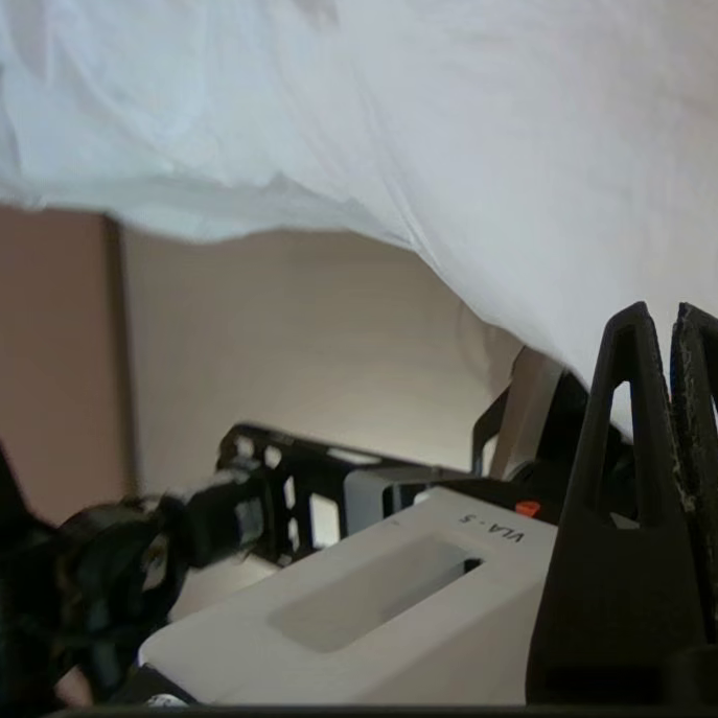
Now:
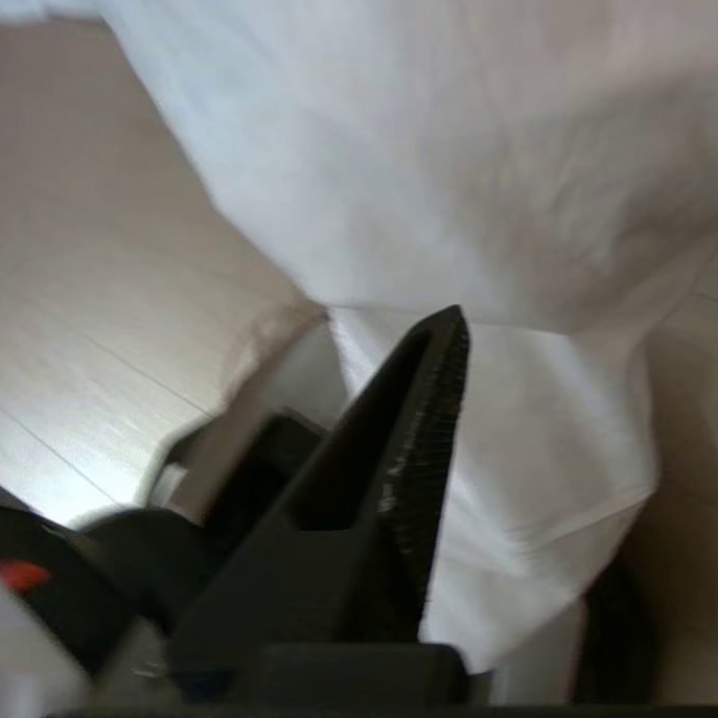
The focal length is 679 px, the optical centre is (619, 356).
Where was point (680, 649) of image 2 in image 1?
out of view
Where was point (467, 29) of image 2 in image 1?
out of view
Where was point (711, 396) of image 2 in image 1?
out of view
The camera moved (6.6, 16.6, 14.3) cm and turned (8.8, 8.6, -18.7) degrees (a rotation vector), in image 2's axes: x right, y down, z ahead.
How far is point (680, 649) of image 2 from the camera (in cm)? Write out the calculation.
In image 1: out of view, so can't triangulate
Estimated depth ≈ 69.3 cm
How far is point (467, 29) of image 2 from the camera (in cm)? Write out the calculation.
In image 1: out of view, so can't triangulate
Estimated depth ≈ 13.3 cm
